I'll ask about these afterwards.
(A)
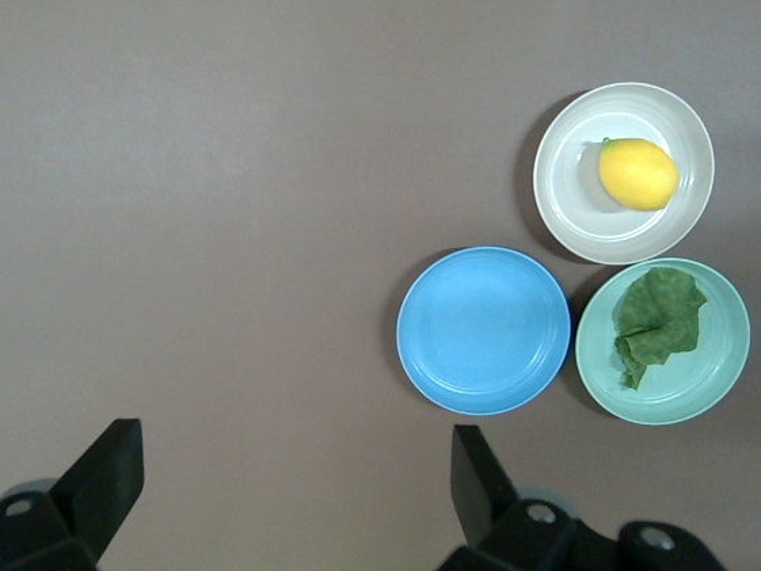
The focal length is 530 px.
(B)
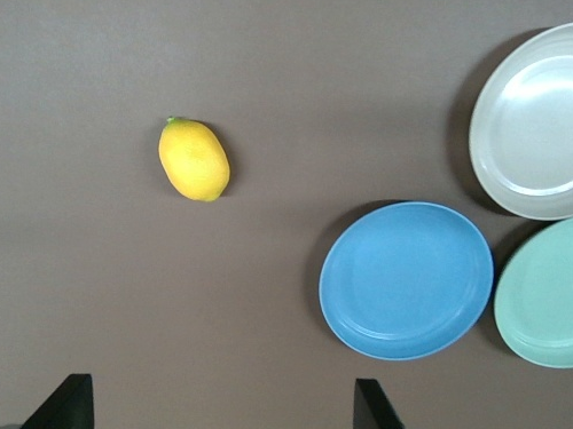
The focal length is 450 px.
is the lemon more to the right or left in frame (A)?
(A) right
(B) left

(A)

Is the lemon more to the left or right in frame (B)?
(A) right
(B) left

(B)

